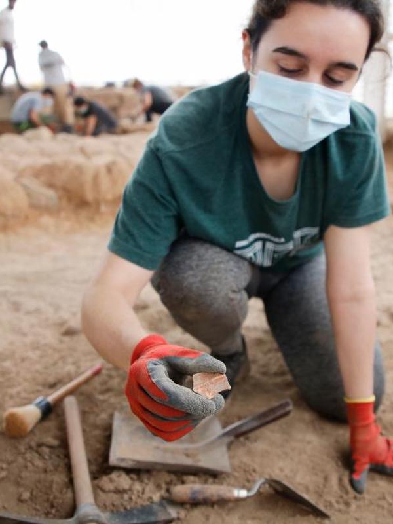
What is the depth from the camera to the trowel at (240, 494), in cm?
118.4
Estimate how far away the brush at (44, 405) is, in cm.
139.5
